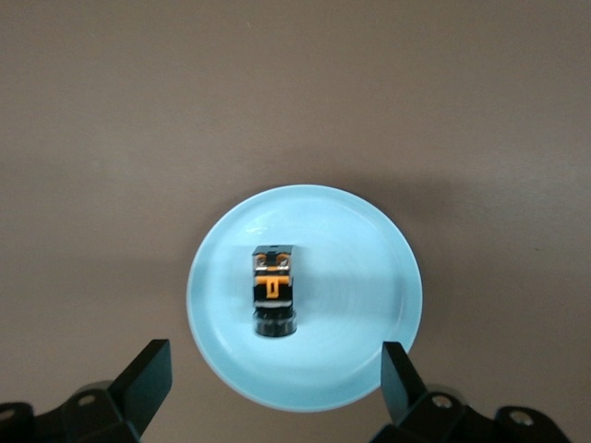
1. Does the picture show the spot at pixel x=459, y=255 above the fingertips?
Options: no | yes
yes
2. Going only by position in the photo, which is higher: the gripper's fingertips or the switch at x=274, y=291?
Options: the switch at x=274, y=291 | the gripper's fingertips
the switch at x=274, y=291
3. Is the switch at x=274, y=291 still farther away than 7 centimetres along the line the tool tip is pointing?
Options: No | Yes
Yes
